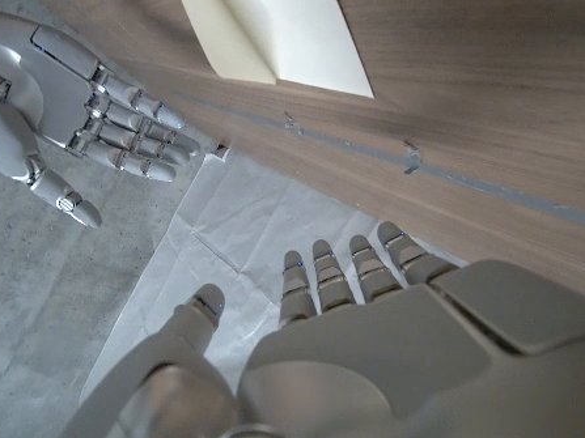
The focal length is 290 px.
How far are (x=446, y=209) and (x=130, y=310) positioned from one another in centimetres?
98.0

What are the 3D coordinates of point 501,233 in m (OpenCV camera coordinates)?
(0.210, 0.014, 0.296)

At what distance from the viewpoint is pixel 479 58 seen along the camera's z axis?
5.63 inches

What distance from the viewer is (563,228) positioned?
0.744 feet

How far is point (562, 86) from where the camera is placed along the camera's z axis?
13.2cm

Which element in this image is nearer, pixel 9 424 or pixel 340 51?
pixel 340 51

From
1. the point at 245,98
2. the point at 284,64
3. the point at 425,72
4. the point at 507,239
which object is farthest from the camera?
the point at 245,98

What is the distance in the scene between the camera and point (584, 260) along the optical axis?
0.250 metres

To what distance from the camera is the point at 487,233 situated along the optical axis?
1.038 ft

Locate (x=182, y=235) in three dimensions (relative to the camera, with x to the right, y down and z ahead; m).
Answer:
(-0.350, 0.051, 0.917)

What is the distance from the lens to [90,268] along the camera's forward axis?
0.888m

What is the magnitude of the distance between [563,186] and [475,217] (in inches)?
4.48

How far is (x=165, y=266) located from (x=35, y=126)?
701 mm

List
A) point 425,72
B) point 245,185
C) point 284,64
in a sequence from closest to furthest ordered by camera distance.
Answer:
1. point 425,72
2. point 284,64
3. point 245,185

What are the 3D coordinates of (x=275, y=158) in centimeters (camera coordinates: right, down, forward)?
(-3.8, -11.8, 63.5)

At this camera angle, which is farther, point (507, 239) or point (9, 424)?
point (9, 424)

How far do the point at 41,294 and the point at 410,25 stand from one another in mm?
1075

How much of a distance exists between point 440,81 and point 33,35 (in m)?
0.320

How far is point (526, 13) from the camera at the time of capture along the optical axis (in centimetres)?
11.5

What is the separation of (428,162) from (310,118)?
13.0cm

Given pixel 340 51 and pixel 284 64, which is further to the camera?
pixel 284 64

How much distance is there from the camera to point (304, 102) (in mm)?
299

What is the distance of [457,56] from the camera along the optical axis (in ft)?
0.490
